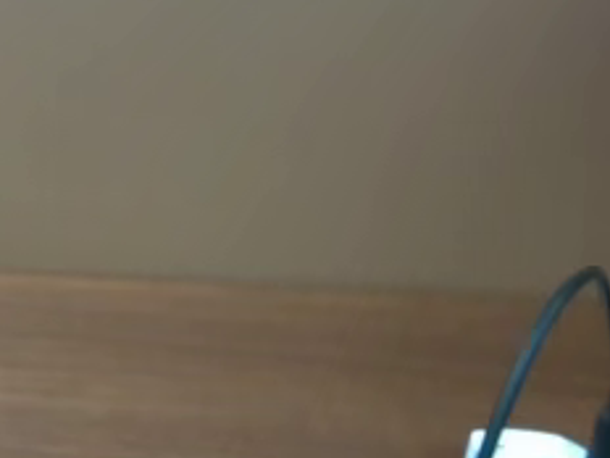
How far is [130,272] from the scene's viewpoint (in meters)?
0.649

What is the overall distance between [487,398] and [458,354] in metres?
0.053

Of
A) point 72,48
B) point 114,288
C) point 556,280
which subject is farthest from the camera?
point 556,280

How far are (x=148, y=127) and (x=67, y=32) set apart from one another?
0.290 feet

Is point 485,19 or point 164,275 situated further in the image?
point 164,275

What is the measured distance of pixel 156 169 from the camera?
620mm

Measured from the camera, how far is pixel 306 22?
23.36 inches

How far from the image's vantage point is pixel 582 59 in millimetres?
622

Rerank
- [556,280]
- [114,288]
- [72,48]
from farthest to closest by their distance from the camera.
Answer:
[556,280] > [114,288] > [72,48]

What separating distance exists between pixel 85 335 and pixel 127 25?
0.216m

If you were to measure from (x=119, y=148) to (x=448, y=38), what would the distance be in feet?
0.775

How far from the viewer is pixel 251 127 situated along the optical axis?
24.25 inches

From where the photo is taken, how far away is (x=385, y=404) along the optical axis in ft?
1.691

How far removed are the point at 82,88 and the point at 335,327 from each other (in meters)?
0.242

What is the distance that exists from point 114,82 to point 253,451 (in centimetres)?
28.1

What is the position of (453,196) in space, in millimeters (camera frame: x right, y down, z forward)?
(101, -23, 651)

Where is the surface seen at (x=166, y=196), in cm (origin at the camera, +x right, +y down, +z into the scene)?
(-10.3, -2.4, 62.9)

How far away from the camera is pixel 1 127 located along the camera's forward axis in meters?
0.596

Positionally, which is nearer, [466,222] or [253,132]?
[253,132]

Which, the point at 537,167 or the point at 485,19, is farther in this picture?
the point at 537,167

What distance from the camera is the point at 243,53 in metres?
0.596

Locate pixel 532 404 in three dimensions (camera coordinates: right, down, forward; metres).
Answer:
(0.126, 0.101, 0.533)

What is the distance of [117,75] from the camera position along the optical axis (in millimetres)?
592
